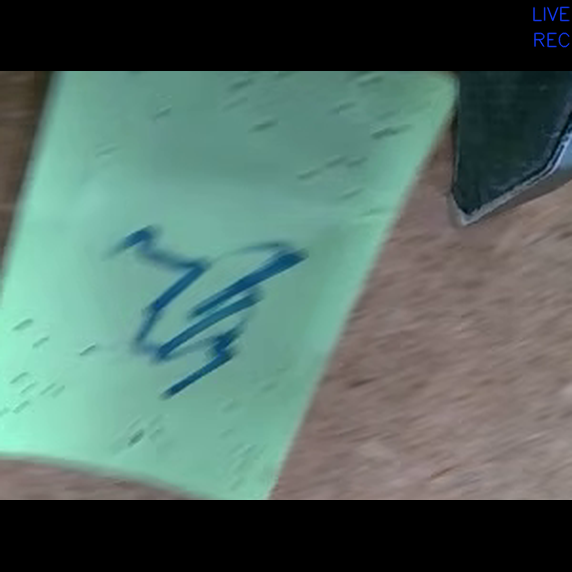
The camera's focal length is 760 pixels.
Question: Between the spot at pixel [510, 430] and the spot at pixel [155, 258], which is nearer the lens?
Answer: The spot at pixel [155, 258] is closer to the camera.

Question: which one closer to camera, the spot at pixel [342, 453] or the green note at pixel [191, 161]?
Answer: The green note at pixel [191, 161], I think.

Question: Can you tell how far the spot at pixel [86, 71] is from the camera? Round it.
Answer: Somewhere near 10 centimeters.

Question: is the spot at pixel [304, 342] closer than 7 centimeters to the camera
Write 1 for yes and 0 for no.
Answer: 0

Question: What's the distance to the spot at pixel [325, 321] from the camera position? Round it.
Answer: Somewhere near 12 centimeters.

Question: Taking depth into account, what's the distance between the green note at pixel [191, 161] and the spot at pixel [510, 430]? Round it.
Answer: My estimate is 8 centimeters.

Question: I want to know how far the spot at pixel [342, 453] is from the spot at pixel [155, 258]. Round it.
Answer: ~5 centimeters

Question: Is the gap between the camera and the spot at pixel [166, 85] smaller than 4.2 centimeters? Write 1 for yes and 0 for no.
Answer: 0

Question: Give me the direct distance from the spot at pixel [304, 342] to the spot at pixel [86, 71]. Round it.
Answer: I get 5 centimeters.

